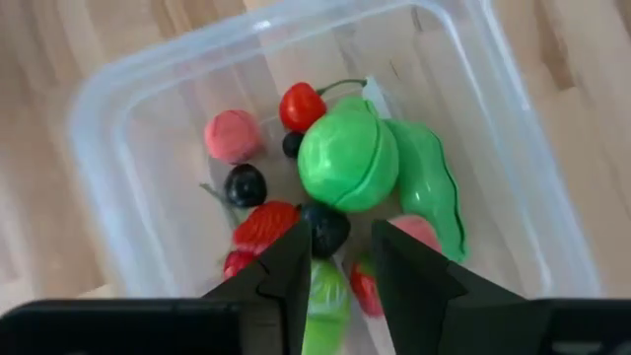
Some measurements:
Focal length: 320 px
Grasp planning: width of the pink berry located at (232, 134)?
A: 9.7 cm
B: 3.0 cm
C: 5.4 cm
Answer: B
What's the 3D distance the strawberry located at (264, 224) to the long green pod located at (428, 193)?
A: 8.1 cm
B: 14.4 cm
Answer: A
